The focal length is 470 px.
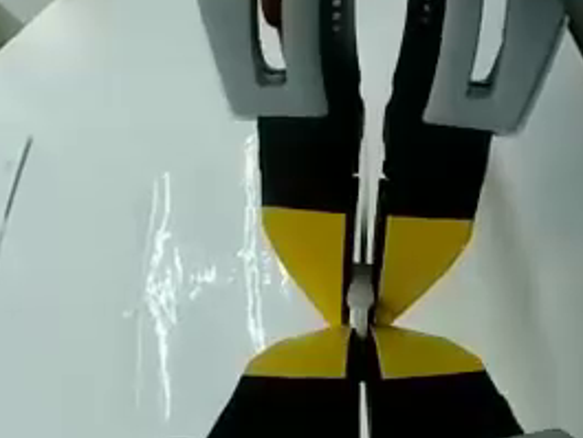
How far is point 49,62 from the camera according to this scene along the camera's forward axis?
64.0cm

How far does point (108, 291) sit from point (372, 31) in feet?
0.841

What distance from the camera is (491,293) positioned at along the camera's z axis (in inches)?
7.03

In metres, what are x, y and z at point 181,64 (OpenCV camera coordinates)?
(-0.099, -0.130, 0.384)

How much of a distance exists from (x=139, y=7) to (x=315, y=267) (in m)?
0.500

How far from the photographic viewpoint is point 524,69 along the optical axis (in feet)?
0.299

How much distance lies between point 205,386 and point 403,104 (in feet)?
0.637

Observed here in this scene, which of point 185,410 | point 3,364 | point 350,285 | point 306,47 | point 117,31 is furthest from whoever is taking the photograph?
point 117,31

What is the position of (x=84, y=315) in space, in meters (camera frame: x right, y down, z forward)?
(-0.156, 0.080, 0.325)

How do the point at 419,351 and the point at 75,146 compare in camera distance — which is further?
the point at 75,146

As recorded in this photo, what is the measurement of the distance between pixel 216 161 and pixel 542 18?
0.807ft

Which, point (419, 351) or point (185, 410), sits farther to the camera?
point (185, 410)

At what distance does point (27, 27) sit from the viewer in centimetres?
90.2

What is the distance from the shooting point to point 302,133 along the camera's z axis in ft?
0.368

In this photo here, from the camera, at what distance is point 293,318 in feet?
0.750

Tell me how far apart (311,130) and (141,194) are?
0.256 metres

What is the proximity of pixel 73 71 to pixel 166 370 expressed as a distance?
17.66 inches

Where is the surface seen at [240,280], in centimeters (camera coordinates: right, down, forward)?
(-2.8, 3.4, 25.5)

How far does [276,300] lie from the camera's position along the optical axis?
9.38 inches

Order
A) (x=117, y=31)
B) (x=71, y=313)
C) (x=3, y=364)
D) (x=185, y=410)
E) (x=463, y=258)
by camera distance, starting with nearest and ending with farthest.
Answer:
(x=463, y=258)
(x=185, y=410)
(x=71, y=313)
(x=3, y=364)
(x=117, y=31)

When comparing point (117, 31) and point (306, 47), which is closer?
point (306, 47)

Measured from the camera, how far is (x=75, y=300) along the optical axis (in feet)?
1.113

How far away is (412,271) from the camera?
13.1 cm
